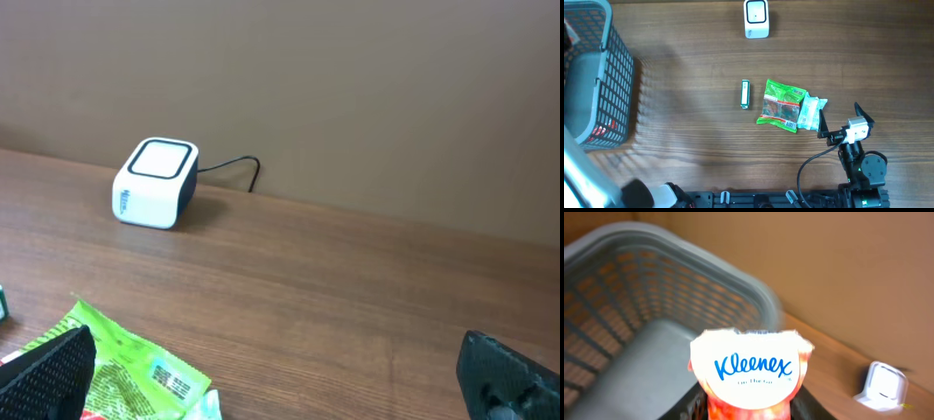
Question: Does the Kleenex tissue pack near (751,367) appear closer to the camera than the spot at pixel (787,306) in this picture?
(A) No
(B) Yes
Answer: B

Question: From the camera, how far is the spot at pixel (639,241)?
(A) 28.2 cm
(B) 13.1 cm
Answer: A

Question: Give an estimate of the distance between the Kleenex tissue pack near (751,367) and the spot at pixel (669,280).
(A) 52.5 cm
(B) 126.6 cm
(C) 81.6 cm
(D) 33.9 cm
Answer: D

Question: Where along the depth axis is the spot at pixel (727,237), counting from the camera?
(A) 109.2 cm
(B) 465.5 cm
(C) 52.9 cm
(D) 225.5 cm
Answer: C

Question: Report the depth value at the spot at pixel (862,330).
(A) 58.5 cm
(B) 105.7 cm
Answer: A

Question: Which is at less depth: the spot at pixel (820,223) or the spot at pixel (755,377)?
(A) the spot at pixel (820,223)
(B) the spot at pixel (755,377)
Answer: B

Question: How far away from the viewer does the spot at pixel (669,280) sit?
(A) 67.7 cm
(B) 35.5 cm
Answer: B

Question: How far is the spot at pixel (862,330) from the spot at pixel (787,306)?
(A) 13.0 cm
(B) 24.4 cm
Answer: B

